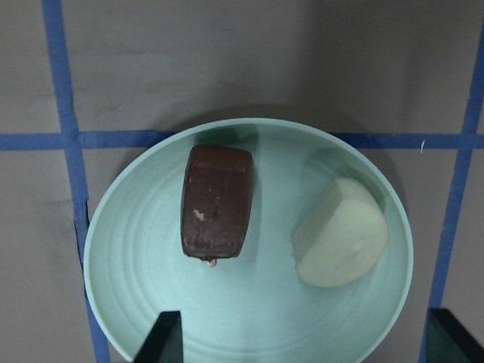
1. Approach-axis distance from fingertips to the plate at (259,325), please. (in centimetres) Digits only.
11.7
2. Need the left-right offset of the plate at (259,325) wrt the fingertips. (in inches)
left by 0.8
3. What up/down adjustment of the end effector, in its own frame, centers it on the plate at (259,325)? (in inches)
down by 2.4
